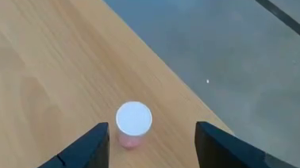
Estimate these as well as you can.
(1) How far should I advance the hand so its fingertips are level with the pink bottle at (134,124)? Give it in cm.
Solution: 6.8 cm.
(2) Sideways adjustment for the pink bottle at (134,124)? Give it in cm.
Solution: Left 0.9 cm.
